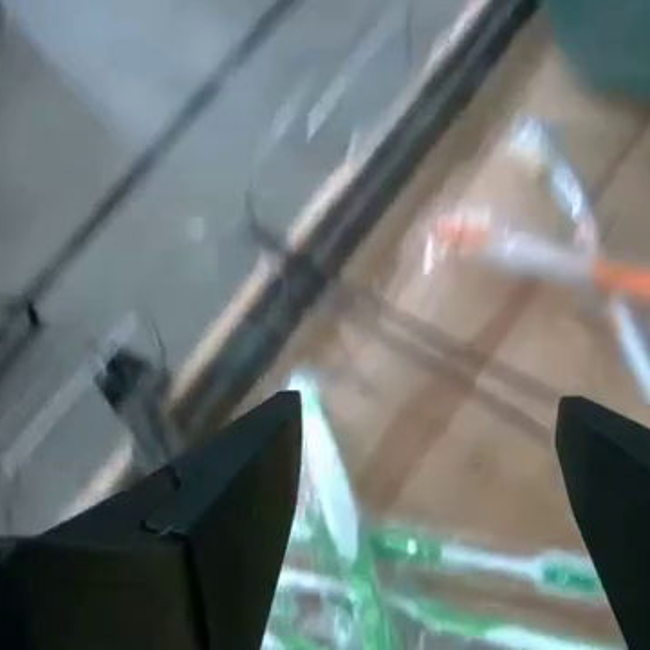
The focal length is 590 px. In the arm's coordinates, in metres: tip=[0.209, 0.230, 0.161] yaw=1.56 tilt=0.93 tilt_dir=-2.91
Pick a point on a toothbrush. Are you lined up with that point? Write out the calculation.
Toothbrush: at (560, 571)
Spot straight below the gripper: (523, 563)
Error right in the image ≈ 0.013 m
Error up in the image ≈ -0.004 m
Image right, in the arm's axes = (cos(yaw), sin(yaw)) = (cos(1.56), sin(1.56)) = (0.011, 1.000)
Image up, in the arm's axes = (-sin(yaw), cos(yaw)) = (-1.000, 0.011)
Move = error right * image right + error up * image up = 0.013 * (0.011, 1.000) + (-0.004) * (-1.000, 0.011) = (0.004, 0.013) m
Target = tip + move = (0.209, 0.230) + (0.004, 0.013) = (0.213, 0.243) m
Length of the move = sqrt(0.004^2 + 0.013^2) = 0.014 m
Lined up (within 0.02 m)? 0.014 < 0.02, so yes
